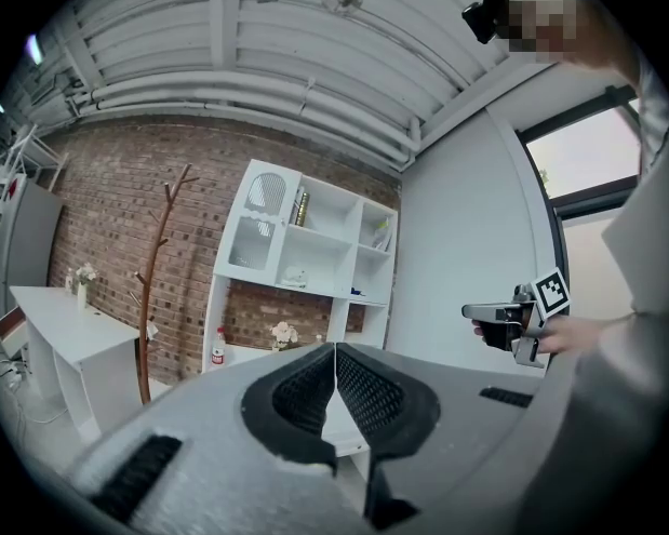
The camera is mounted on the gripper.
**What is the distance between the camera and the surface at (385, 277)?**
Looks like 104.9 cm.

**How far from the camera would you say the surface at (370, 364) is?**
7.8 cm, roughly.

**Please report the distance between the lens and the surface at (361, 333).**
Roughly 115.4 cm from the viewpoint.

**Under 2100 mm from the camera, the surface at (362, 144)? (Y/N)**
Y

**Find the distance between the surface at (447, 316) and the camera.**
That's 93.6 cm.

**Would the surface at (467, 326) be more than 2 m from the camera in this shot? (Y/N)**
N

